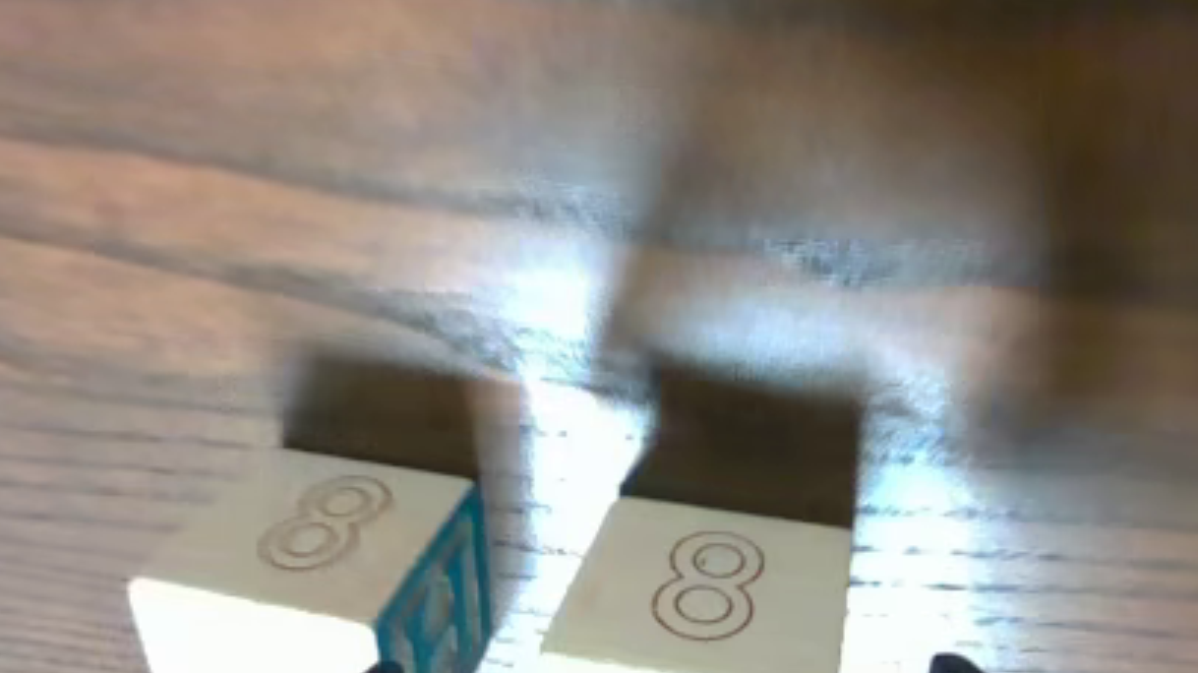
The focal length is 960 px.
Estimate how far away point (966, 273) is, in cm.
9.9
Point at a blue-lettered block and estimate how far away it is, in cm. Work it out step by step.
Position in the image: (317, 580)
Edge pixels: (136, 623), (488, 585)
Size in pixels = sqrt((488 - 136)^2 + (623 - 585)^2) = 354 px
Physical size ≈ 4.2 cm
Depth = focal length * physical size / size in pixels = 960 * 4.2 / 354 = 11.4 cm
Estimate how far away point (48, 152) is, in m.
0.120
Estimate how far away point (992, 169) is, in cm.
9.4
